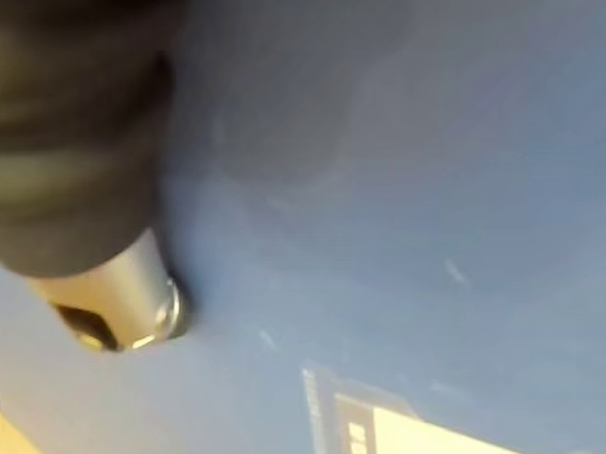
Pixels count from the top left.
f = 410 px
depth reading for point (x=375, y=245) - 0.104 metres
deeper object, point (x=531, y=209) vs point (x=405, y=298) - Point (x=405, y=298)
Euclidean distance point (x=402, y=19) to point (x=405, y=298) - 0.067 metres
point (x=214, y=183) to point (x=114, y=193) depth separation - 0.048 metres
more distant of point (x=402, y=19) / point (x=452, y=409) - Point (x=452, y=409)
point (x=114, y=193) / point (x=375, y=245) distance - 0.063 metres
